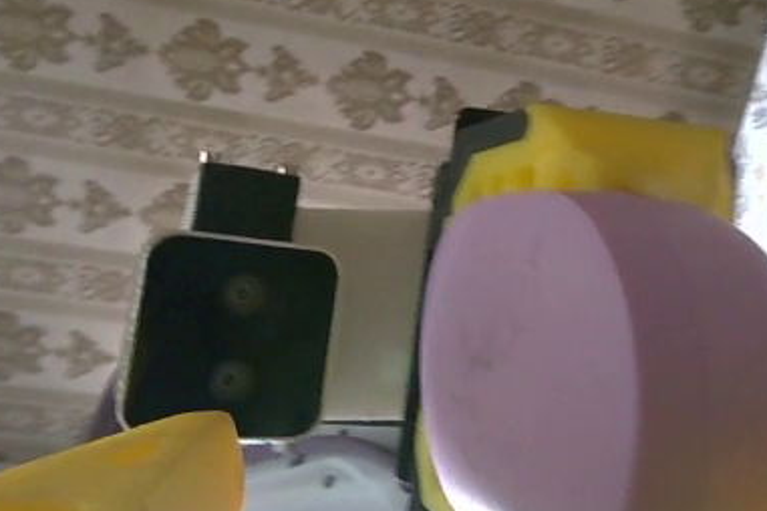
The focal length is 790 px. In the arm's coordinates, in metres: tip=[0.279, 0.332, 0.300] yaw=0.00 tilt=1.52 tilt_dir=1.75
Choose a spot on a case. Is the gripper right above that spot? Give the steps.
Case: at (619, 369)
Going straight down, the gripper lands at: (503, 445)
Gap right in the image ≈ 0.029 m
Gap up in the image ≈ -0.011 m (as if seen from straight overhead; perspective puts the point's pixel above the landing spot)
Image right, in the arm's axes = (cos(yaw), sin(yaw)) = (cos(0.00), sin(0.00)) = (1.000, 0.000)
Image up, in the arm's axes = (-sin(yaw), cos(yaw)) = (0.000, 1.000)
Move = gap right × image right + gap up × image up = 0.029 × (1.000, 0.000) + (-0.011) × (0.000, 1.000) = (0.029, -0.011) m
Target = tip + move = (0.279, 0.332) + (0.029, -0.011) = (0.308, 0.321) m
Distance to move = √(0.029² + (-0.011)²) = 0.031 m
Lined up (within 0.02 m)? 0.031 ≥ 0.02, so no
